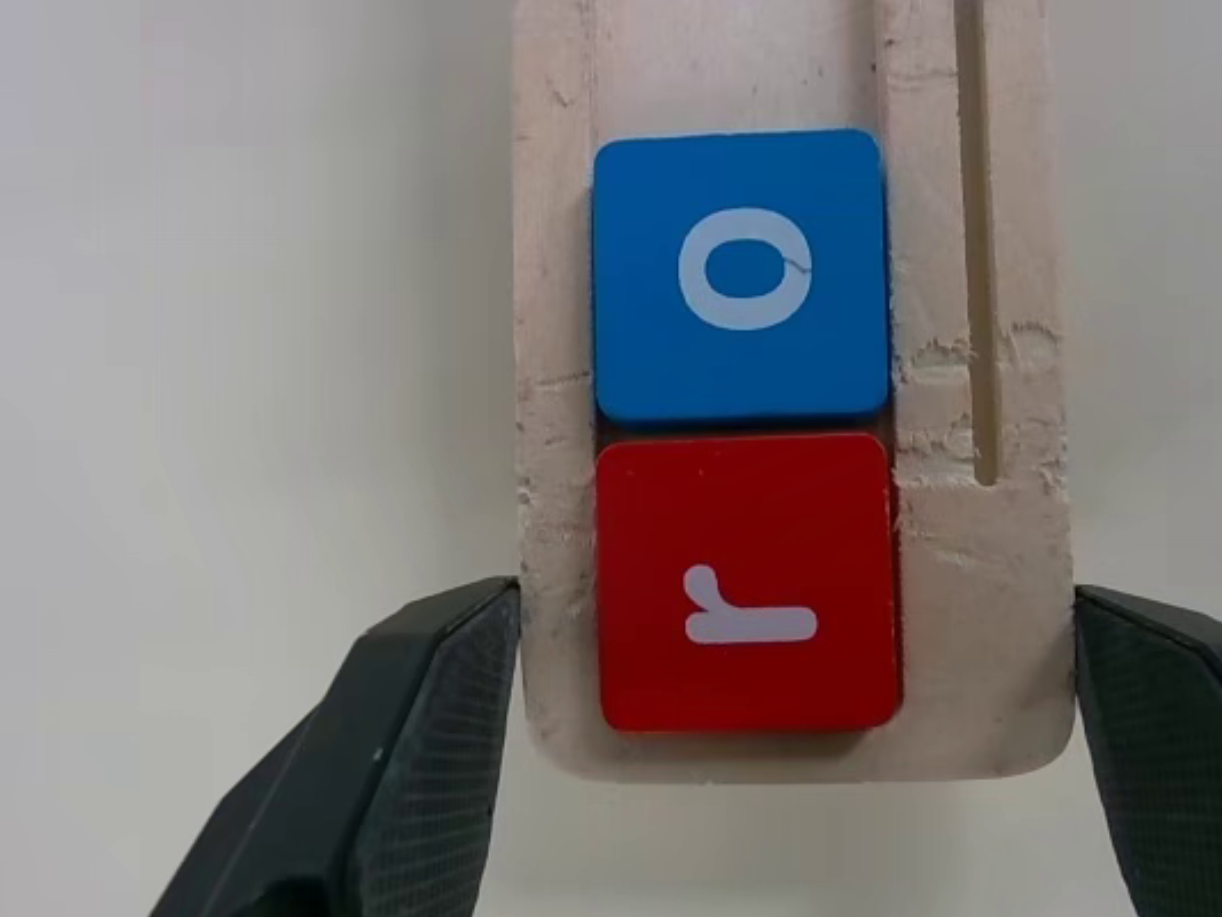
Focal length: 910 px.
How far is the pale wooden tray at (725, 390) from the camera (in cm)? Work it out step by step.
Physical size ≈ 6.0 cm
Opposite edges: (519, 395), (1060, 382)
Apparent size = sqrt((1060 - 519)^2 + (395 - 382)^2) = 541 px
Depth = focal length * physical size / apparent size = 910 * 6.0 / 541 = 10.1 cm
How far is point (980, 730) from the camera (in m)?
0.10
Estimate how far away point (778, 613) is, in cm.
9.4
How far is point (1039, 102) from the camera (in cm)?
9.8
